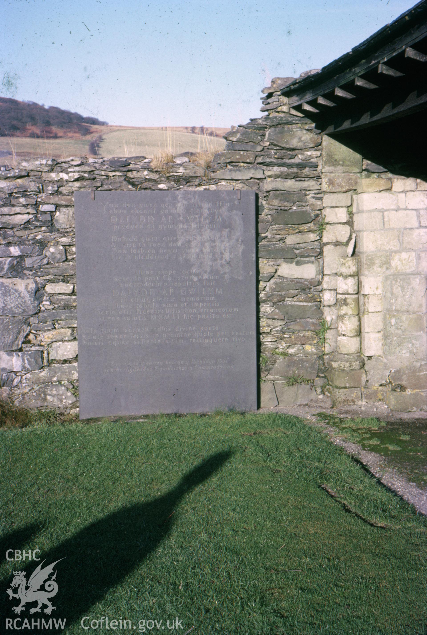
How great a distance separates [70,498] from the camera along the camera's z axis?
10.3 feet

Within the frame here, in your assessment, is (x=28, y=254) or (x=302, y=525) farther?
(x=28, y=254)

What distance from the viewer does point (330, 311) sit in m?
5.23

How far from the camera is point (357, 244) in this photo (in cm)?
514

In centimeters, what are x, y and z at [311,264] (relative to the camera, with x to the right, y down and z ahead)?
(114, -62, 522)

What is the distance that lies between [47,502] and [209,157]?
12.8ft

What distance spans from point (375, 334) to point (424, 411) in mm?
981

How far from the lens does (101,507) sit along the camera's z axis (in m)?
3.01

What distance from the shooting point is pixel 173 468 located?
354 centimetres

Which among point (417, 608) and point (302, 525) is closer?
point (417, 608)

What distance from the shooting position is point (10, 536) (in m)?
2.68

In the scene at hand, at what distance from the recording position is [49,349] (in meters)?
5.04

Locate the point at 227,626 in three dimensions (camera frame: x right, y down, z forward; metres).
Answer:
(0.06, 1.40, 2.03)

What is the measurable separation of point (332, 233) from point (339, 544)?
137 inches

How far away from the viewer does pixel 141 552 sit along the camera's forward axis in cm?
252

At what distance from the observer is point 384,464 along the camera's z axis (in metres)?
3.71

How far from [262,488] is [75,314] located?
291 cm

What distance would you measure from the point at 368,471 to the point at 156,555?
190 cm

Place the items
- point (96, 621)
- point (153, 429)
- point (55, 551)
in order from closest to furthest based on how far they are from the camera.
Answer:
point (96, 621)
point (55, 551)
point (153, 429)

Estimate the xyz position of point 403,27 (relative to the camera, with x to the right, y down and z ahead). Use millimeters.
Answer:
(1433, -2188, 3393)

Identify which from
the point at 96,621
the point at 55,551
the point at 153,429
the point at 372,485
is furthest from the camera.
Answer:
the point at 153,429

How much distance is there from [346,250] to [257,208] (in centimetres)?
112

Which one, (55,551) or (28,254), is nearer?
(55,551)
